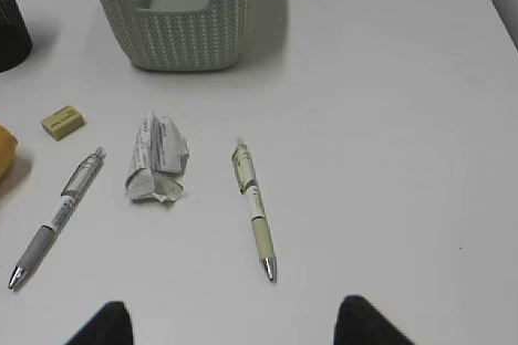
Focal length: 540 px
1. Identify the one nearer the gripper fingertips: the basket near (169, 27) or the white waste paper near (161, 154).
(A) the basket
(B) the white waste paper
B
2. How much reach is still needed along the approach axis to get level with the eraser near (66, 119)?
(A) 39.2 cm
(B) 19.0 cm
A
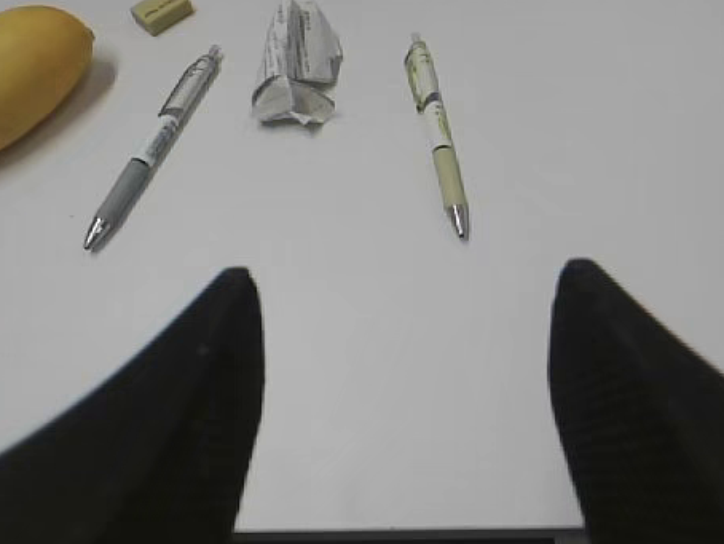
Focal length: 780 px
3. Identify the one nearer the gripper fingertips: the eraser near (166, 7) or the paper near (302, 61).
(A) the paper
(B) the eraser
A
